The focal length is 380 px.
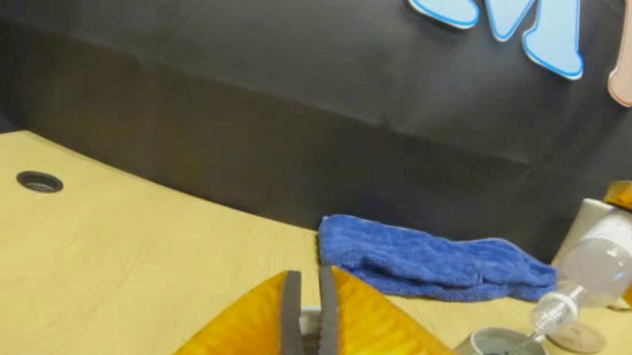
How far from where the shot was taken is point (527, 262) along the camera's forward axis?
1.711ft

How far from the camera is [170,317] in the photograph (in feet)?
0.775

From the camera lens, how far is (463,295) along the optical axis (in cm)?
41.4

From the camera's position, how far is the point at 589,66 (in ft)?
1.776

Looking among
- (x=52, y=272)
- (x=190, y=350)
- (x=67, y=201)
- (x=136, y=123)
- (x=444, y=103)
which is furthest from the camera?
(x=444, y=103)

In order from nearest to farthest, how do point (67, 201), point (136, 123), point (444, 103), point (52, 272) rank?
point (52, 272) < point (67, 201) < point (136, 123) < point (444, 103)

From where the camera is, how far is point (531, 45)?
51.0 cm

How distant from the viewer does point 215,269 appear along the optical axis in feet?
1.106

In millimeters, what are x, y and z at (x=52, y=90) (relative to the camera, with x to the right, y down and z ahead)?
(-396, -128, 436)

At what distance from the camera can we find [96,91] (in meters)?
0.446

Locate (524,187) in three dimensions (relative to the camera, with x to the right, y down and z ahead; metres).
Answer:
(0.369, 0.036, 0.586)

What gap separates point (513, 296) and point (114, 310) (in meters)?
0.476

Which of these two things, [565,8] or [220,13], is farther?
[565,8]

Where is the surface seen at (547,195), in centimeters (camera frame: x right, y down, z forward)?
(43.3, 5.9, 60.0)

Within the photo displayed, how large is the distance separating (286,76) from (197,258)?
290 mm

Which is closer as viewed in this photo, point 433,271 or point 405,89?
point 433,271

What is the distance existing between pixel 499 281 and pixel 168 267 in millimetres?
405

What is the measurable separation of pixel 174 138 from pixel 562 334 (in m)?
0.571

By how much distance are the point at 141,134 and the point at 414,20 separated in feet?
1.445

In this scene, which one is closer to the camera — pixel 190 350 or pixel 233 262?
pixel 190 350

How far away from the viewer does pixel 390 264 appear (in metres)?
0.404

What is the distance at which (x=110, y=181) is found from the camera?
0.443 meters

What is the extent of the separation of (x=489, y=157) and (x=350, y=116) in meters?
0.251
